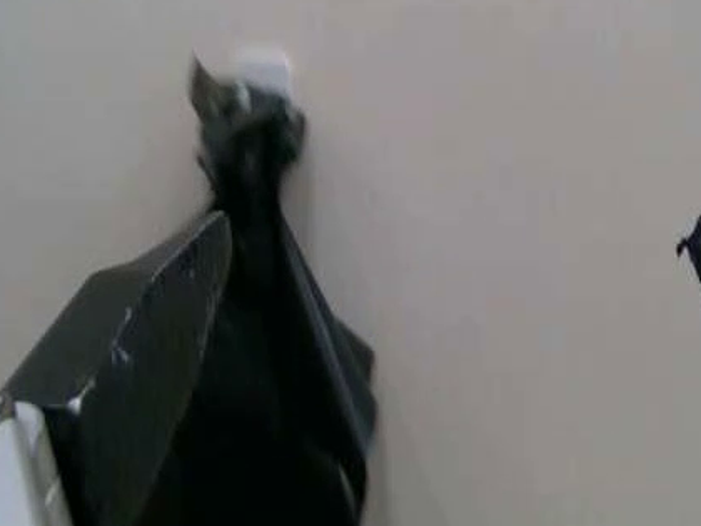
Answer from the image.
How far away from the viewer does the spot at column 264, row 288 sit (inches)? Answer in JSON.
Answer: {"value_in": 16.0}
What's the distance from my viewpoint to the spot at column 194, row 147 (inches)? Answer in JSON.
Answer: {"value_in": 18.3}
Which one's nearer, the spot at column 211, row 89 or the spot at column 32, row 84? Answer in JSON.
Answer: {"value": "spot at column 211, row 89"}
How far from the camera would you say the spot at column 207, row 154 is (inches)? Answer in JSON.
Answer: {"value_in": 16.4}
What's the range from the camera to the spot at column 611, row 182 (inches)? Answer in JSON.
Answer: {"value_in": 14.9}
